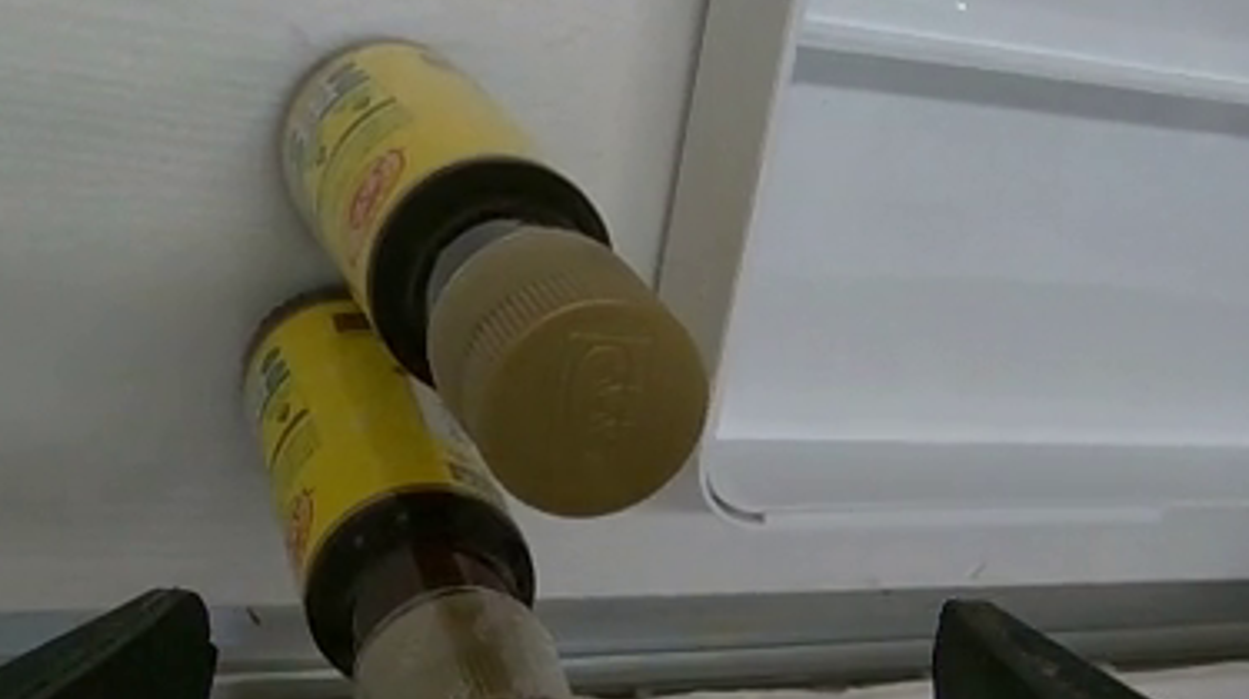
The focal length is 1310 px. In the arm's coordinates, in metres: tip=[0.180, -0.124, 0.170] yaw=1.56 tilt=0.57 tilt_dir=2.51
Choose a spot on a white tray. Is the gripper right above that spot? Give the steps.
White tray: at (1084, 201)
Going straight down, the gripper lands at: (358, 303)
Error right in the image ≈ 0.189 m
Error up in the image ≈ 0.003 m
Image right, in the arm's axes = (cos(yaw), sin(yaw)) = (cos(1.56), sin(1.56)) = (0.011, 1.000)
Image up, in the arm's axes = (-sin(yaw), cos(yaw)) = (-1.000, 0.011)
Move = error right × image right + error up × image up = 0.189 × (0.011, 1.000) + 0.003 × (-1.000, 0.011) = (-0.001, 0.189) m
Target = tip + move = (0.180, -0.124) + (-0.001, 0.189) = (0.179, 0.065) m
Length of the move = √((-0.001)² + 0.189²) = 0.189 m
Lined up (within 0.02 m)? 0.189 ≥ 0.02, so no
